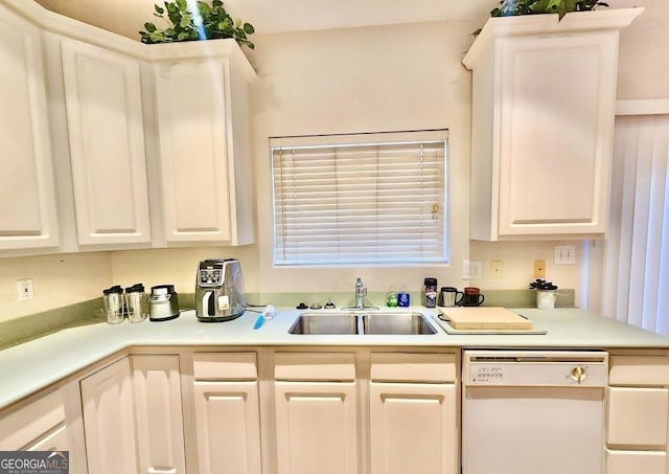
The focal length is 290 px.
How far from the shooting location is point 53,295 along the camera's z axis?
1627mm

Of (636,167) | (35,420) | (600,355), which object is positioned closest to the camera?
(35,420)

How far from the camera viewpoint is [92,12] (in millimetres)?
1847

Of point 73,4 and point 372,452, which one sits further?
point 73,4

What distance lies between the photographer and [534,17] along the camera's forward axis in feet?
4.67

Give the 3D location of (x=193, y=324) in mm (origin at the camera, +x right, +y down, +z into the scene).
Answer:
(-792, 495, 1647)

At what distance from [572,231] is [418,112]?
1085mm

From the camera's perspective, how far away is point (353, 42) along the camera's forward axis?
6.06 feet

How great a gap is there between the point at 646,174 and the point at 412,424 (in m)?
1.90

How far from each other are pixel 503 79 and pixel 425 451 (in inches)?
73.3

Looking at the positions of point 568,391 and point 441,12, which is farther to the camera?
point 441,12

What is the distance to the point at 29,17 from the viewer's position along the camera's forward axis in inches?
49.3

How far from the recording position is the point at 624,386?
4.25 feet

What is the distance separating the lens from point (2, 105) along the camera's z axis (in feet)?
3.83

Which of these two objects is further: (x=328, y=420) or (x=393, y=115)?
(x=393, y=115)

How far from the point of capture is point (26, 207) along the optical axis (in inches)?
49.0

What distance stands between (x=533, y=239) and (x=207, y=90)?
1947 mm

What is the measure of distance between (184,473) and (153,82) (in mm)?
2052

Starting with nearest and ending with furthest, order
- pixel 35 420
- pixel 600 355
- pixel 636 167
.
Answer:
pixel 35 420
pixel 600 355
pixel 636 167

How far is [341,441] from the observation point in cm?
140

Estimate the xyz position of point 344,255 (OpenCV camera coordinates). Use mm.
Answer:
(68, 129, 2000)

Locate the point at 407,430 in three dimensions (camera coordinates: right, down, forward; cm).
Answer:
(34, 91, 138)

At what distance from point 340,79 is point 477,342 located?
66.9 inches
